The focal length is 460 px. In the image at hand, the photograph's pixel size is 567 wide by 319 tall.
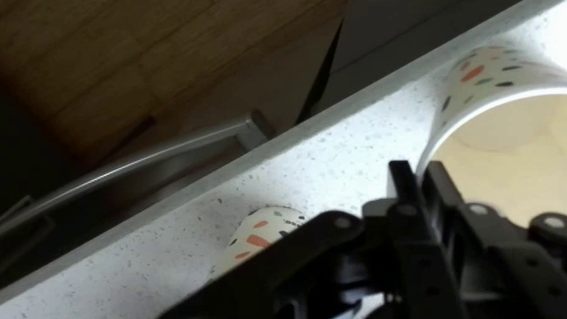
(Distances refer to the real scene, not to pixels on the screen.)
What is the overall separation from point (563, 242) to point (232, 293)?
0.263 ft

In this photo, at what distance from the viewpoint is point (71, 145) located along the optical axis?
4.691 feet

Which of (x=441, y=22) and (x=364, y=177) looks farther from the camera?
(x=441, y=22)

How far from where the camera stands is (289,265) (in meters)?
0.103

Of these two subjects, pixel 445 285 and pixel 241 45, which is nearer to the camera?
pixel 445 285

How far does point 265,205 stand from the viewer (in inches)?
11.76

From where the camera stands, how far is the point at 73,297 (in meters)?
0.366

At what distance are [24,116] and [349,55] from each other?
1172mm

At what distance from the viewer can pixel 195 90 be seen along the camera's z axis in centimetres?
128.1

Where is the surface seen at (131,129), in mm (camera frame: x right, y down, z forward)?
(-432, -87, 1371)

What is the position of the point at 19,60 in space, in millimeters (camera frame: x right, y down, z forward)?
(-719, -273, 1331)

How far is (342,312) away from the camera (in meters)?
0.121

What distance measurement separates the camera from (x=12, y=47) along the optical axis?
1.317 m

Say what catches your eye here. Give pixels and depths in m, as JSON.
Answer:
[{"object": "held cup", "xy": [552, 165], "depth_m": 0.207}]

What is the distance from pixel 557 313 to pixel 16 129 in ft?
4.722

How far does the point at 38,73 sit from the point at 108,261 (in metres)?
1.180

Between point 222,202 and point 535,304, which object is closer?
point 535,304

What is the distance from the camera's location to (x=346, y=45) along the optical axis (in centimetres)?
52.2
